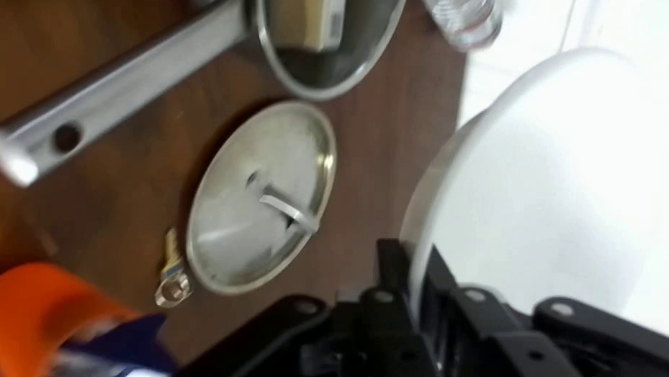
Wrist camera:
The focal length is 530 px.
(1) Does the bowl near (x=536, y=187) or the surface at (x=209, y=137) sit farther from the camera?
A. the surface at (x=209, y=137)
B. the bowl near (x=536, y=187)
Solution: A
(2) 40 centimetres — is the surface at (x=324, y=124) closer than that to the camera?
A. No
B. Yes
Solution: A
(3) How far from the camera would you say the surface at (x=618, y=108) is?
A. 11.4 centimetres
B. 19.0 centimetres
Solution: B
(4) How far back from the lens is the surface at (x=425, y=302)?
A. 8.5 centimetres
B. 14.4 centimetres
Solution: B
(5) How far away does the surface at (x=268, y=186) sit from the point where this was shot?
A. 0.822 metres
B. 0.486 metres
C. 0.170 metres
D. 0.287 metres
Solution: B
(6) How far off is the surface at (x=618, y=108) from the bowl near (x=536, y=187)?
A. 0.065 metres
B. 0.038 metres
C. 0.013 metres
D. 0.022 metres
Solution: B
